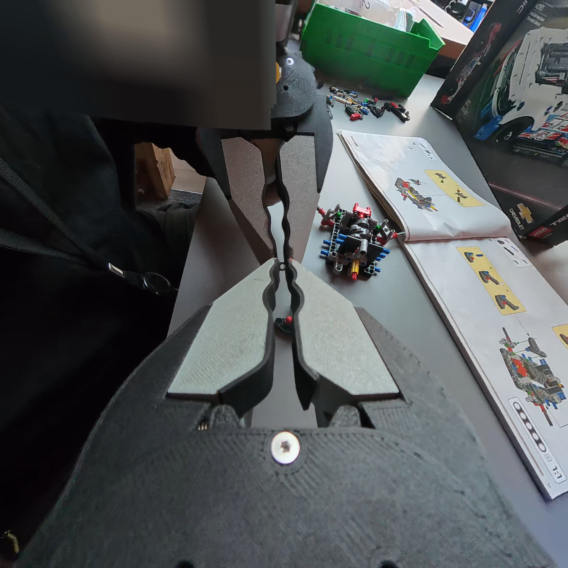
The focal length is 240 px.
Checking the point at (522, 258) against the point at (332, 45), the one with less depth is the point at (522, 258).
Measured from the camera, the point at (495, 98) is 461 millimetres away.
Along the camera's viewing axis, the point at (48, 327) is 171 millimetres out.
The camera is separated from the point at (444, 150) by 477 millimetres.
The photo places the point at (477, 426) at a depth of 211 millimetres.
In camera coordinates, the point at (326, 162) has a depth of 164 millimetres.
